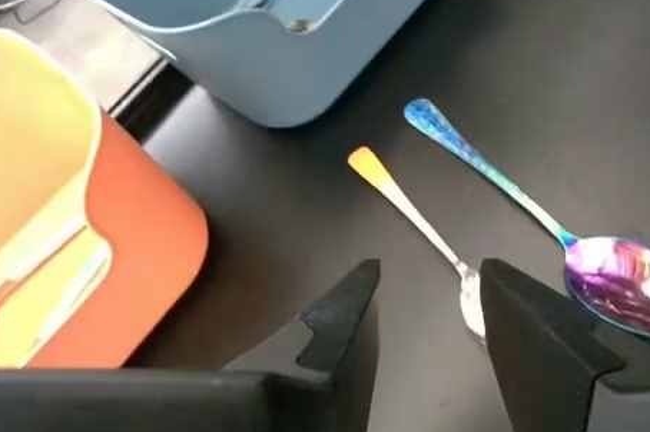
Which direction in the image should the iridescent spoon near (629, 285) move to be in line with the gripper? Say right or left. Left
To move away from the iridescent spoon near (629, 285), should the gripper go up or down in the image? Up
